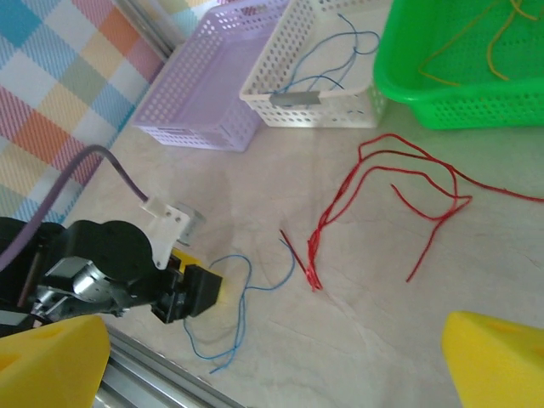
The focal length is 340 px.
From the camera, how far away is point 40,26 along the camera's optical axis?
0.727 m

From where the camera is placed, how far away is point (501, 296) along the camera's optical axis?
302 mm

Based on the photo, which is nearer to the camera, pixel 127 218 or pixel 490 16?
pixel 490 16

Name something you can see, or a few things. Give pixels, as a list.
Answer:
- red cables [314,250]

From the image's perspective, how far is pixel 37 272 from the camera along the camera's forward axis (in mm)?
295

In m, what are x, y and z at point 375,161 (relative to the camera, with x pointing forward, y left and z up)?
(0.437, -0.141, 0.058)

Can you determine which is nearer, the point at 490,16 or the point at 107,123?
the point at 490,16

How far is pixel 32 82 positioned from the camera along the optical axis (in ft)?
2.377

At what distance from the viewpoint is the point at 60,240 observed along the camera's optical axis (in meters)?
0.283

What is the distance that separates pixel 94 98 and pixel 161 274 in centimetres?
65.9

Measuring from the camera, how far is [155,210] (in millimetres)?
400

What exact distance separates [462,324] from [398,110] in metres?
0.429

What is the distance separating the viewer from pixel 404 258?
35.9cm

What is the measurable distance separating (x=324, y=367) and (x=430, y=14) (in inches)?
19.75

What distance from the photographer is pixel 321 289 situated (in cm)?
38.5

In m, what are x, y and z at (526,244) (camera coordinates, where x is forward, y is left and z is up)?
(0.312, -0.244, -0.037)

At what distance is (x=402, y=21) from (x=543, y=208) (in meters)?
0.269

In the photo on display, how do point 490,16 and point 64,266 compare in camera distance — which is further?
point 490,16
